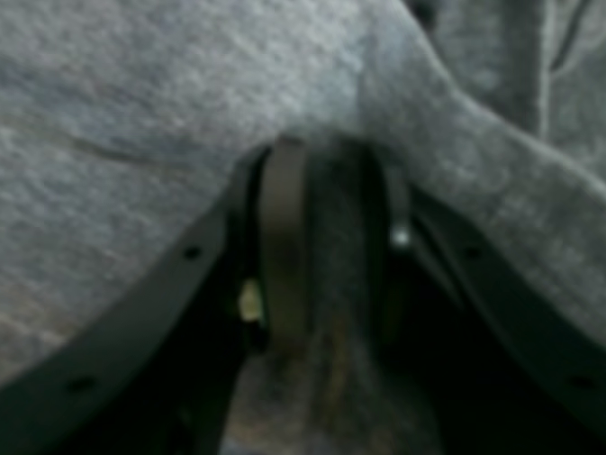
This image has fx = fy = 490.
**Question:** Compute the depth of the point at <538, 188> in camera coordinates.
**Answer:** 9.6cm

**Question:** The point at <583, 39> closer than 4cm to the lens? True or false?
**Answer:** false

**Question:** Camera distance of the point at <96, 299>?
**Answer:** 11.3cm

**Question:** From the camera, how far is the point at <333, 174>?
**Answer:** 10.6cm

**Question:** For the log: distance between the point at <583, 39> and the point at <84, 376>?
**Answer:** 10.5cm

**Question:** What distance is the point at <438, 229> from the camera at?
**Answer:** 8.6cm

